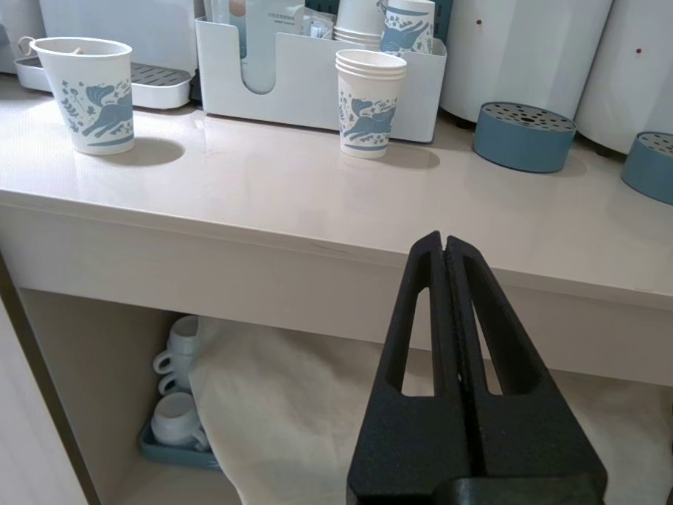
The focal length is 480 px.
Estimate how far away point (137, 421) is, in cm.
70.8
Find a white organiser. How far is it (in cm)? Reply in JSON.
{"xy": [298, 104], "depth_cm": 56.5}
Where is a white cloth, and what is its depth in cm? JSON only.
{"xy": [281, 380], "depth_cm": 67.8}
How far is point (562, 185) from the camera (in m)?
0.55
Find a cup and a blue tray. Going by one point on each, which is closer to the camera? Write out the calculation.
Cup: at (85, 63), depth: about 39.5 cm
Blue tray: at (164, 454), depth: about 71.7 cm
Comparison: 39.5 < 71.7
Closer to the camera: cup
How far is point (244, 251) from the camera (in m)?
0.39
